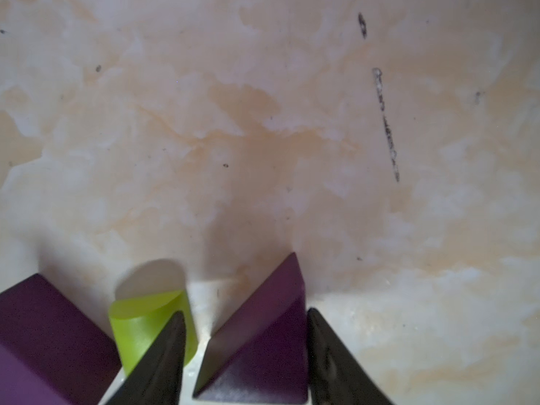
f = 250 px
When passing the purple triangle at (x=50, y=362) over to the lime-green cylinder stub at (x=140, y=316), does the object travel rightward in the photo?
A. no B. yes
B. yes
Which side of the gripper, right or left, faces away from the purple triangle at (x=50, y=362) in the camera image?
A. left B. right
B. right
